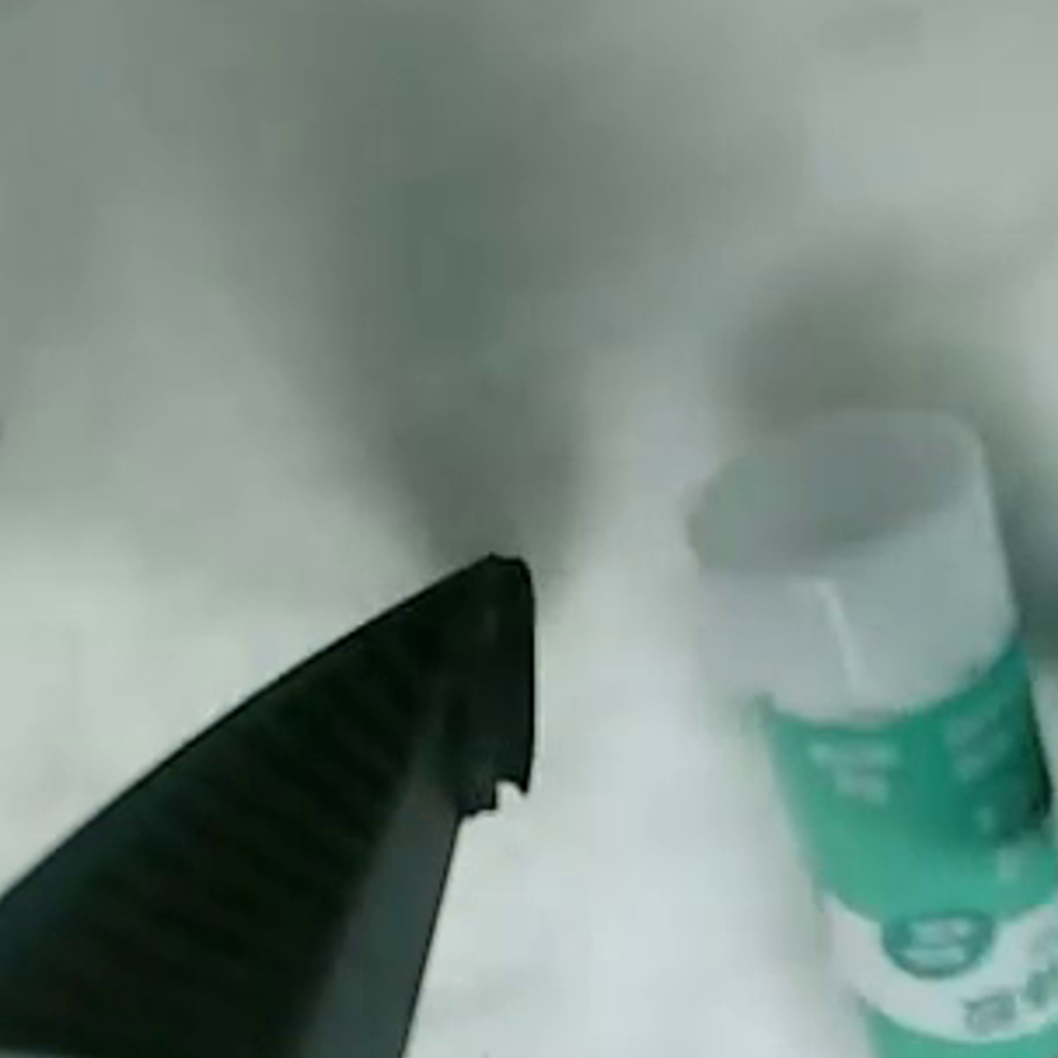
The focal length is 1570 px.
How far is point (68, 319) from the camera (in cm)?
12.4
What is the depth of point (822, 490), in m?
0.119
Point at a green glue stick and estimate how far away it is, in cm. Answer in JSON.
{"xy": [846, 539], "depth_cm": 11.5}
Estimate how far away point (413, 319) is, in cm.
12.3
